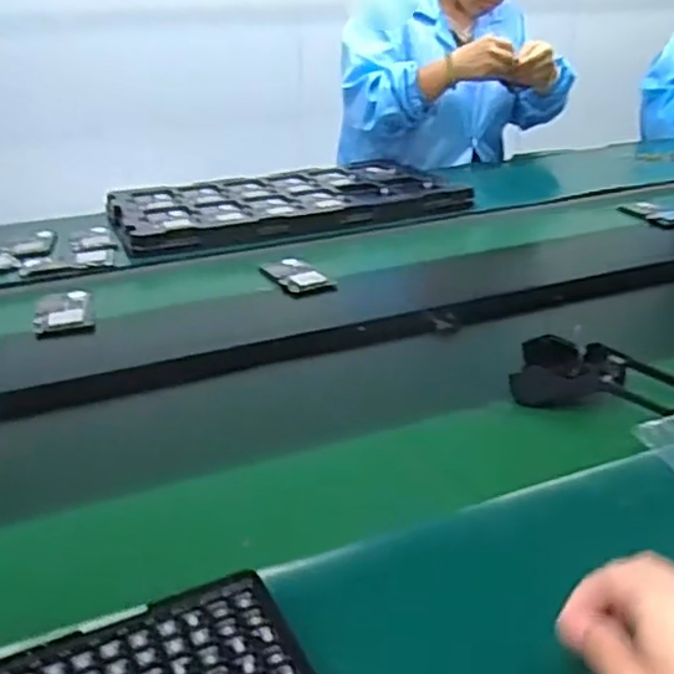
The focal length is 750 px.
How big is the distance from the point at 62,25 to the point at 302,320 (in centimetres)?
152.2

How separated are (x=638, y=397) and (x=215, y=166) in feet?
7.27

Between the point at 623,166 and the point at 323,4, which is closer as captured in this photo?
the point at 623,166

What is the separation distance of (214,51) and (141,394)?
198.3 cm

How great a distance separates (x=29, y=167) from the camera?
2.20 meters

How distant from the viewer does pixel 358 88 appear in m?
1.53

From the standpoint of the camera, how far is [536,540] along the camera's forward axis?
478 millimetres

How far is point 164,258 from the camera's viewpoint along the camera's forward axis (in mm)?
1091

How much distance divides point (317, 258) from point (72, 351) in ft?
1.21

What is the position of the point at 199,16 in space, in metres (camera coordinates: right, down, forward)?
(-0.432, -1.007, 2.356)

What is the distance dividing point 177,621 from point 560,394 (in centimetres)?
41.2

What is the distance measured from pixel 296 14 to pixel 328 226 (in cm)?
168.0

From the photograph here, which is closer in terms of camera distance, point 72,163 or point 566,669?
point 566,669

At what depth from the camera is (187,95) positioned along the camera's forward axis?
2.46 meters

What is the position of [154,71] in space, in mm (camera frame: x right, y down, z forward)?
(-571, -832, 2345)

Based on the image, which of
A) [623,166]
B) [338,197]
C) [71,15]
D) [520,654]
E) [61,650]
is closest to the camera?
[61,650]

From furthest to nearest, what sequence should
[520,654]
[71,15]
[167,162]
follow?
[167,162] > [71,15] > [520,654]

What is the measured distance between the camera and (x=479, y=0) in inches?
63.21

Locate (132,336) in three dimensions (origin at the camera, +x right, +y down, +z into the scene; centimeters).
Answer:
(-24.7, -0.1, 89.9)

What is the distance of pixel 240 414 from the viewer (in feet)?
2.60

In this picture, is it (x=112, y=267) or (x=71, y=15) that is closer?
(x=112, y=267)

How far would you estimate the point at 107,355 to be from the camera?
0.86 m

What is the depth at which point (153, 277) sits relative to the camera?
1.03 metres
